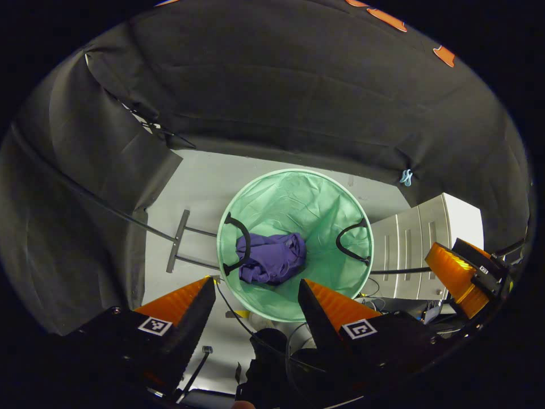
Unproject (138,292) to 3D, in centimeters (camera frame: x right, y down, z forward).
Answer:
(-61.4, 46.6, 57.1)

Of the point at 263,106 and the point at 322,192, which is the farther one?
the point at 263,106

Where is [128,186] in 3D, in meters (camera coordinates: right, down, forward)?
(-0.657, -0.101, 0.638)

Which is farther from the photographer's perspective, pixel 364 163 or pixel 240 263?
pixel 364 163

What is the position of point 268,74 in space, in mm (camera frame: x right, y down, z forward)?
(-4, -496, 459)

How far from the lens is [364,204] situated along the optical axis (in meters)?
0.96

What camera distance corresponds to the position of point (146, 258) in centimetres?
66.7

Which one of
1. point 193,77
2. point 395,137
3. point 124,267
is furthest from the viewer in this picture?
point 395,137

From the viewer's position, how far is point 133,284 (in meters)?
0.57

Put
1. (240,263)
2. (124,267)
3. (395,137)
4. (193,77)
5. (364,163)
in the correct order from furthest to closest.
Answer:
(364,163)
(395,137)
(124,267)
(193,77)
(240,263)

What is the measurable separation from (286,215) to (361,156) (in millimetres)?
586

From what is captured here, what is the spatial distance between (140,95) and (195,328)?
2.869ft

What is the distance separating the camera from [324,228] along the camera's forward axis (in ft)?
1.82

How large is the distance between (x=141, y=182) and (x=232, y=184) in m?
0.46

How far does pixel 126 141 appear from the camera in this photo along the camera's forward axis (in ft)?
1.79

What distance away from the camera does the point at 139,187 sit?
700 mm

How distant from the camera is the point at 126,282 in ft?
1.77

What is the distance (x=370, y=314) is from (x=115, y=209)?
0.45 metres

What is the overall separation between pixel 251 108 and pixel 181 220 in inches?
24.74

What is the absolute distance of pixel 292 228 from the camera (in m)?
0.72

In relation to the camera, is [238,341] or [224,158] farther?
[224,158]

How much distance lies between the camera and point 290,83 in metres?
0.50

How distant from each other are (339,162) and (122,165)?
1079 millimetres
